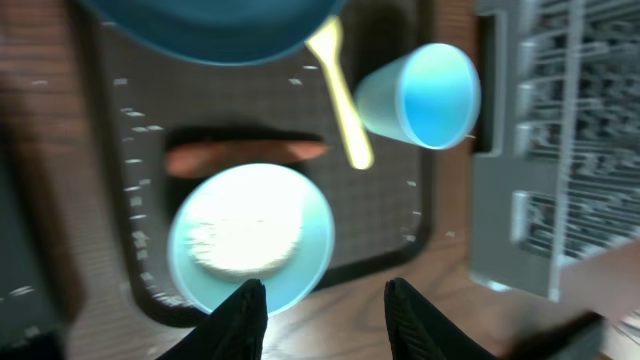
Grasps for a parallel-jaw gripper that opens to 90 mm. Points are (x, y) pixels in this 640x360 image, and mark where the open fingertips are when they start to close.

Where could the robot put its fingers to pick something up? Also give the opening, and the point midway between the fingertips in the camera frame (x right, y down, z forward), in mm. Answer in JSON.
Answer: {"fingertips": [[411, 40], [416, 154]], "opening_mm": 90, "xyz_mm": [74, -66, 263]}

